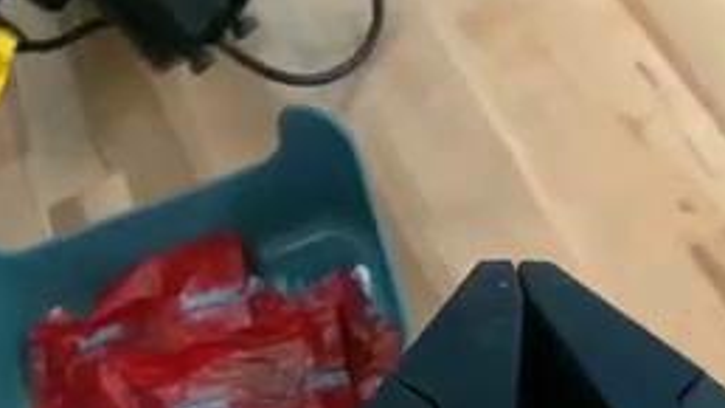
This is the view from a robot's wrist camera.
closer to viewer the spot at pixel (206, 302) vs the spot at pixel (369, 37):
the spot at pixel (206, 302)
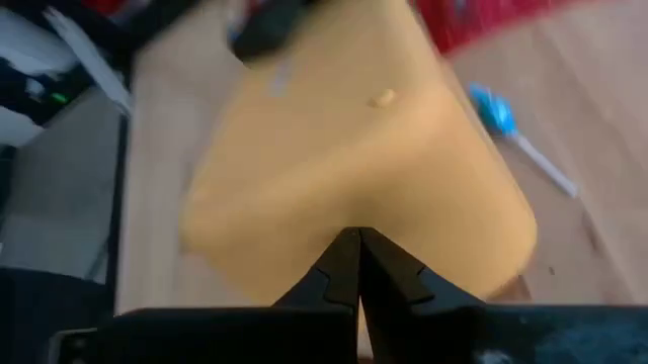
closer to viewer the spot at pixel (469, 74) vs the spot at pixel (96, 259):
the spot at pixel (469, 74)
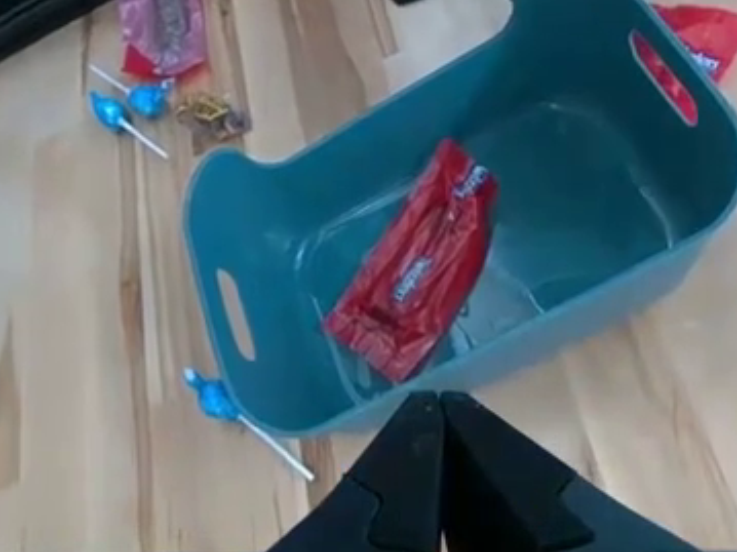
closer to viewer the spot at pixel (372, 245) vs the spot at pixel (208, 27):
the spot at pixel (372, 245)
